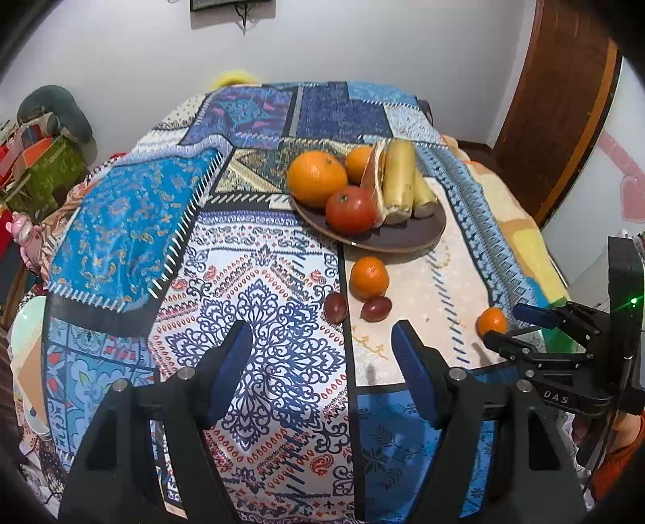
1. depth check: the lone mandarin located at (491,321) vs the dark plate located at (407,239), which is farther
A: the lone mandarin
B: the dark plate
B: the dark plate
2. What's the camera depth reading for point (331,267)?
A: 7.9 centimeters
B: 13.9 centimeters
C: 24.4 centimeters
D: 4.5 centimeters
C: 24.4 centimeters
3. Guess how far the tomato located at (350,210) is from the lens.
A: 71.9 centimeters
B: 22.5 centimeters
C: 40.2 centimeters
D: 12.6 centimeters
B: 22.5 centimeters
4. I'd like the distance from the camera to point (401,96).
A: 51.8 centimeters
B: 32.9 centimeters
A: 51.8 centimeters
